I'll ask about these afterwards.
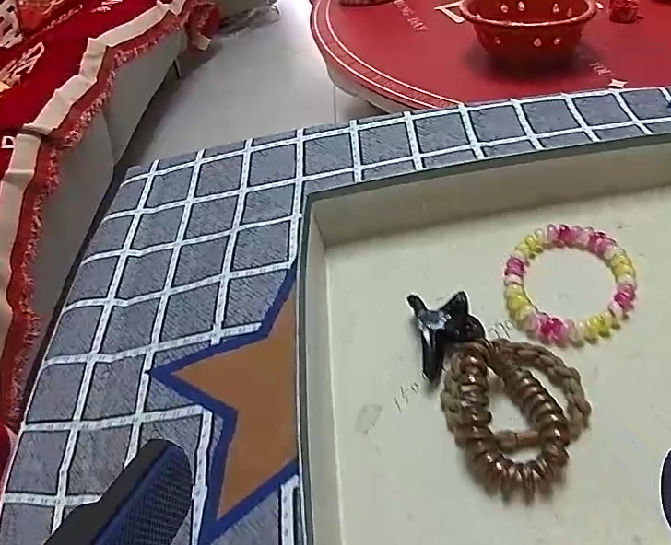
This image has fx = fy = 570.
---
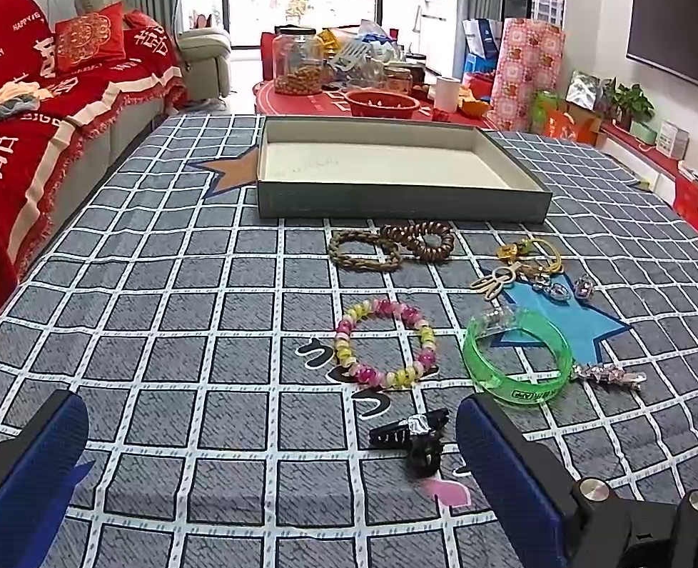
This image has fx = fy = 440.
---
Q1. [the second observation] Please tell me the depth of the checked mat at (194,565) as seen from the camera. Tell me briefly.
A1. Roughly 0.147 m from the viewpoint.

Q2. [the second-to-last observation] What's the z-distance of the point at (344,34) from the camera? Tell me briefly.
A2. Around 0.885 m.

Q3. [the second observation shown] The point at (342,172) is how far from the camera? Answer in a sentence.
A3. That's 0.467 m.

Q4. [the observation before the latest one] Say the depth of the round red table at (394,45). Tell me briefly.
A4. Estimated at 0.807 m.

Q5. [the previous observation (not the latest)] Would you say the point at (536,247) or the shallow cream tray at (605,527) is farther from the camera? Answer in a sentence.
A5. I'd go with the point at (536,247).

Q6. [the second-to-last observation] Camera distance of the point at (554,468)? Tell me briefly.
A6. Depth: 0.188 m.

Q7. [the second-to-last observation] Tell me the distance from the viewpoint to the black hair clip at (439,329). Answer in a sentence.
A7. The black hair clip at (439,329) sits about 0.229 m away.

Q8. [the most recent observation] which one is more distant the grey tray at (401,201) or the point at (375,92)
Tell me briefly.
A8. The point at (375,92).

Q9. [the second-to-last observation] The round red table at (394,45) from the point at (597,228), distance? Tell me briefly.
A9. About 0.627 m, straight-line.

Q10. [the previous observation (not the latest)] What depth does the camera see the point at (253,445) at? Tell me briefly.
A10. About 0.234 m from the camera.

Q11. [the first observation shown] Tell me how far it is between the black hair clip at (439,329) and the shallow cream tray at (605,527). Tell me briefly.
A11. Estimated: 0.103 m.

